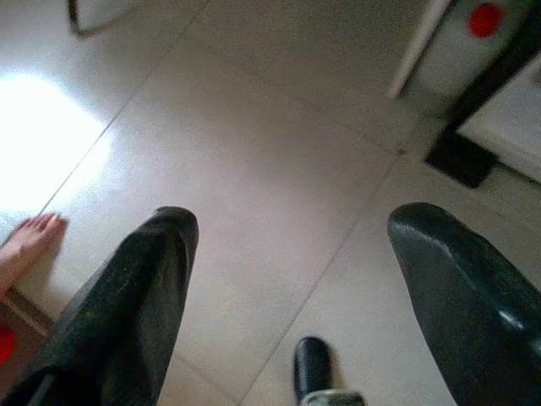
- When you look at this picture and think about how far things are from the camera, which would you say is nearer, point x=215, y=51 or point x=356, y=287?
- point x=356, y=287
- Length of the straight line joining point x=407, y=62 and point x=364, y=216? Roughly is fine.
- 12 in
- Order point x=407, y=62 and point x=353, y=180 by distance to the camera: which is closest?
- point x=407, y=62
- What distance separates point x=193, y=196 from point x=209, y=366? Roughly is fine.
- 14 in
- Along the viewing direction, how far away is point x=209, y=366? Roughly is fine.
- 26 in
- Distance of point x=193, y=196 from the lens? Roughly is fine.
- 29 in
